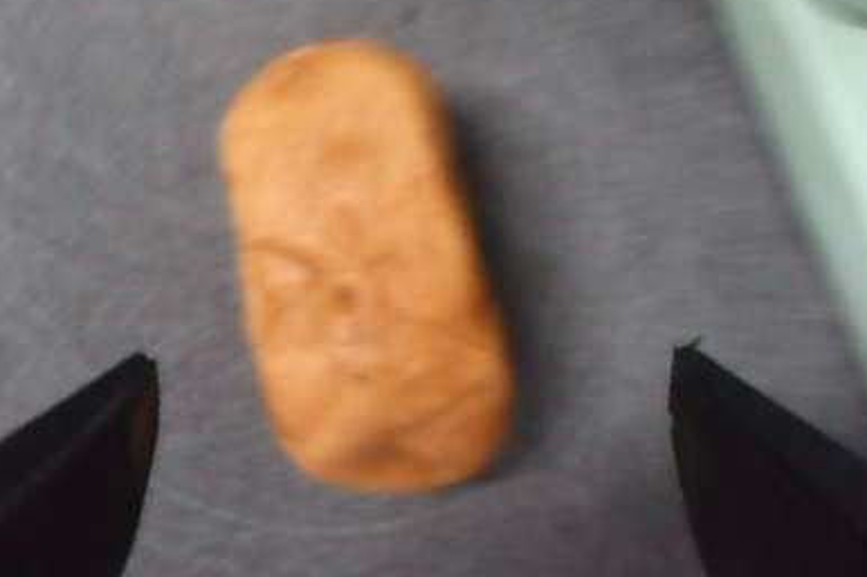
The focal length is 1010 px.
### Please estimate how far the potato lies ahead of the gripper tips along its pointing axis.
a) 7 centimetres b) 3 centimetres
a) 7 centimetres

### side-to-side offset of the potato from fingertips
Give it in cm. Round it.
left 1 centimetre

